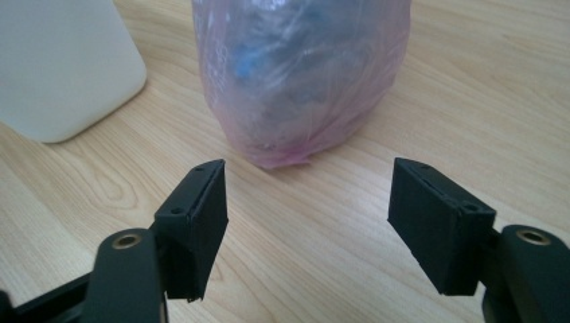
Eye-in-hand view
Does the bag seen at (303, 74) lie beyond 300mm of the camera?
no
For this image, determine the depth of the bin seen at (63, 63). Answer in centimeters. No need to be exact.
19cm
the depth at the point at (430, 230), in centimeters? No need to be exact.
8cm
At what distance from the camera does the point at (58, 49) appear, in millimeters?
183mm
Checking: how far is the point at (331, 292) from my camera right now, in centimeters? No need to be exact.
15cm
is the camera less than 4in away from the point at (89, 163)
no
